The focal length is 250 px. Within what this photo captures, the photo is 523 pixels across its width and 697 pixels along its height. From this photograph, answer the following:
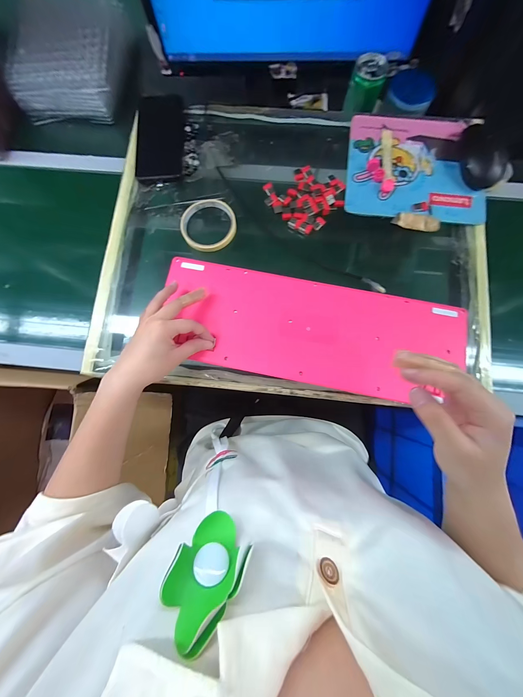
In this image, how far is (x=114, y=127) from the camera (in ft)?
1.905

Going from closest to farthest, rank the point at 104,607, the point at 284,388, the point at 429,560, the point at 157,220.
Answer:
the point at 104,607
the point at 429,560
the point at 284,388
the point at 157,220

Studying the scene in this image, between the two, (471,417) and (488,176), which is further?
(488,176)

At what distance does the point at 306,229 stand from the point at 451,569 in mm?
423

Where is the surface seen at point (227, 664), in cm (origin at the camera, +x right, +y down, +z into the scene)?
(-1.7, 15.6, 12.1)

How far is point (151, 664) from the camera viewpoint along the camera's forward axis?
124 mm

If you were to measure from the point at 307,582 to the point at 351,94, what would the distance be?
67.7 cm

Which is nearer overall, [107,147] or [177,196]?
[177,196]

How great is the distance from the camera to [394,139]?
0.409 metres

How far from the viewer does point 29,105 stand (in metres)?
0.540

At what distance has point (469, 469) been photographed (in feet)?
0.603

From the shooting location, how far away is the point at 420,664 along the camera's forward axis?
0.140 m

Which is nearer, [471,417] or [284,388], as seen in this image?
[471,417]

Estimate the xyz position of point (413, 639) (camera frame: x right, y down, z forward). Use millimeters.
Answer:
(92, 176, 149)

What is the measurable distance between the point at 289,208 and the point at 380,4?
0.377 meters

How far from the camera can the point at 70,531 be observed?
23.4cm

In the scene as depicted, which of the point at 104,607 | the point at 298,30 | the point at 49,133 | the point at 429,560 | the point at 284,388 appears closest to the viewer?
the point at 104,607

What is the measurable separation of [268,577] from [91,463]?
217mm

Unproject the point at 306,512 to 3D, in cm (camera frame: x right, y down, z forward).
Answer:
(4.0, 14.4, 21.6)

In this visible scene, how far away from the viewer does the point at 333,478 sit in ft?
0.870

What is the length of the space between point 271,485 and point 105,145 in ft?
2.715

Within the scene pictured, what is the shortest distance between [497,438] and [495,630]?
122 millimetres

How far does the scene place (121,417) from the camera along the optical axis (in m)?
0.282
